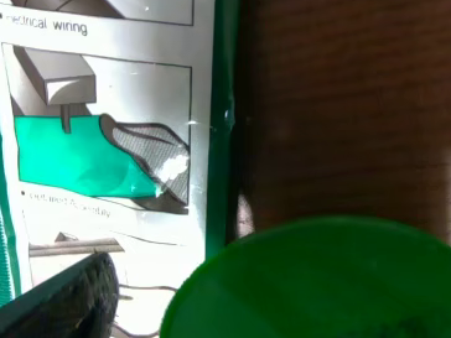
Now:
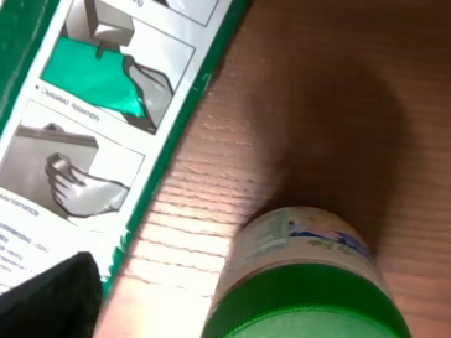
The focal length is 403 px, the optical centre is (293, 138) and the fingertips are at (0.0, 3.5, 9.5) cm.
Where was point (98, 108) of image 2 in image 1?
[102, 199]
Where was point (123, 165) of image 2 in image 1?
[161, 264]
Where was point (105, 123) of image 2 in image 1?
[118, 216]
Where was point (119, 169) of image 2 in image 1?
[158, 269]
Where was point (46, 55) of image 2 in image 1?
[13, 147]
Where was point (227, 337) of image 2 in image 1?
out of view
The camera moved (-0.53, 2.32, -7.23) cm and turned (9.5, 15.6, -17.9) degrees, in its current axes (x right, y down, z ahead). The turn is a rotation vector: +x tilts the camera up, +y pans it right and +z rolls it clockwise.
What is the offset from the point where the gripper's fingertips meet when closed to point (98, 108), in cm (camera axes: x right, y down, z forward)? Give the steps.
In image 1: (102, 199)
Lens distortion: small
Without the rotation = (102, 199) rotated by (-9.5, -15.6, 17.9) degrees = (-89, 191)
Parallax in x = -89 - 98 = -187 px
Pixels from centre = -89 - 293 = -382 px
Depth = (focal length * move right - pixels from centre * move ahead) / parallax = (403 * (-0.53) - (-382) * (-7.23)) / (-187) = (-213.59 - 2761.86) / (-187) = -2975.45 / (-187) = 15.9 cm
Right of the camera = (x - centre x) * depth / focal length = (98 - 293) * 15.9 / 403 = -7.7 cm
Down from the camera = (y - centre y) * depth / focal length = (108 - 138) * 15.9 / 403 = -1.2 cm
From the fingertips = (right, down, depth) - fingertips = (-7.7, -1.2, 15.9) - (0.0, 3.5, 9.5) = (-7.7, -4.7, 6.4) cm
Would closing now pinch that exact spot? no
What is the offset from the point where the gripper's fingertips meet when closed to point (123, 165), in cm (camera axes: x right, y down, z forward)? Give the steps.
In image 1: (161, 264)
Lens distortion: small
Without the rotation = (161, 264) rotated by (-9.5, -15.6, 17.9) degrees = (-44, 290)
Parallax in x = -44 - 123 = -167 px
Pixels from centre = -44 - 293 = -337 px
Depth = (focal length * move right - pixels from centre * move ahead) / parallax = (403 * (-0.53) - (-337) * (-7.23)) / (-167) = (-213.59 - 2436.51) / (-167) = -2650.1 / (-167) = 15.9 cm
Right of the camera = (x - centre x) * depth / focal length = (123 - 293) * 15.9 / 403 = -6.7 cm
Down from the camera = (y - centre y) * depth / focal length = (165 - 138) * 15.9 / 403 = 1.1 cm
From the fingertips = (right, down, depth) - fingertips = (-6.7, 1.1, 15.9) - (0.0, 3.5, 9.5) = (-6.7, -2.4, 6.4) cm
Would closing now pinch that exact spot? no
